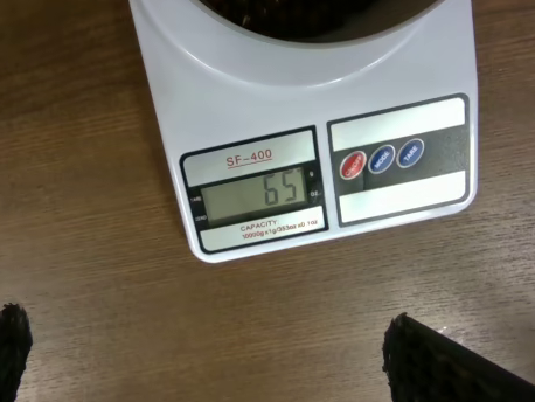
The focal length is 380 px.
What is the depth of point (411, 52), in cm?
17.5
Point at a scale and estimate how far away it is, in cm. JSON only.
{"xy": [319, 129], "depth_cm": 18.4}
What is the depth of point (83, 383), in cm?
23.8
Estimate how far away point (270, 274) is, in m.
0.222
